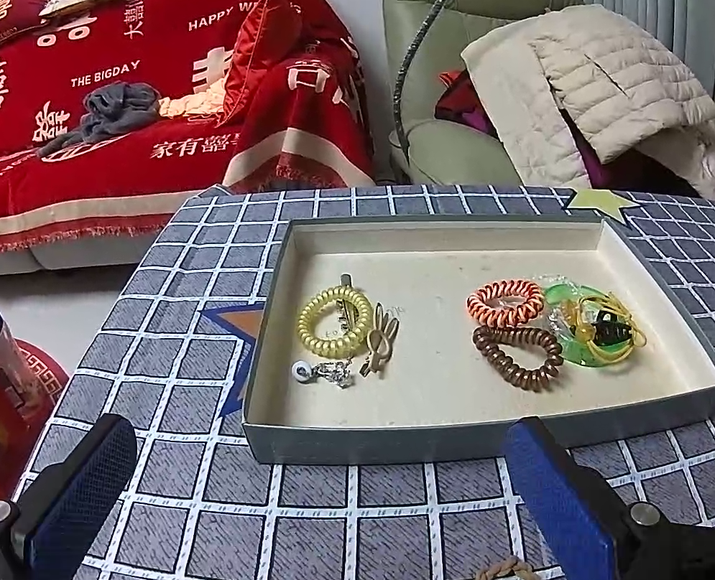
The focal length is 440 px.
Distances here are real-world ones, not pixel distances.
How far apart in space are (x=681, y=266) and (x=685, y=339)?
0.504 feet

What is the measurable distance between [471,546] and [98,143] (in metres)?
1.277

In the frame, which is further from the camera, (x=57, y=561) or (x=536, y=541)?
(x=536, y=541)

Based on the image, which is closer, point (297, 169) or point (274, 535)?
point (274, 535)

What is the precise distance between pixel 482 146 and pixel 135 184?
0.797 m

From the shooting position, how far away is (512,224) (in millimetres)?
364

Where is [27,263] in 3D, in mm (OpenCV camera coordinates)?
(-1029, -84, 1111)

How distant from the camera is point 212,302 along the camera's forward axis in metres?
0.326

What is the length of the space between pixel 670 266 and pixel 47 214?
1325 mm

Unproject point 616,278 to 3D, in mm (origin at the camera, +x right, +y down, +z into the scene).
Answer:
(226, -10, 339)

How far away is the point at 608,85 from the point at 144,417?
0.780 meters

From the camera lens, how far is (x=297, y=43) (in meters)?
1.142

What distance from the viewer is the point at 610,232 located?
351mm

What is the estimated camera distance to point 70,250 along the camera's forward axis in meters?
1.084

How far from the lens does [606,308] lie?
0.270 m

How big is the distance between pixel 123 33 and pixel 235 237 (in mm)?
1428

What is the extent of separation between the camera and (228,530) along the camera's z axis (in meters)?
0.183

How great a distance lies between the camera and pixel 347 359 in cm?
27.4

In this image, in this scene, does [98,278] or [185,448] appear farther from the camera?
[98,278]

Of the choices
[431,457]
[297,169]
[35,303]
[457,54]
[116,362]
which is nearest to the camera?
[431,457]

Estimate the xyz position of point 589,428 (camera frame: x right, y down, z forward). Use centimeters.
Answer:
(12.4, 7.2, 20.3)

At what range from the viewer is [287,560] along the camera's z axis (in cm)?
17.3

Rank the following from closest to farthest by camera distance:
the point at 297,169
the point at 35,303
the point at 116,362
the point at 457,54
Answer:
the point at 116,362 < the point at 297,169 < the point at 457,54 < the point at 35,303
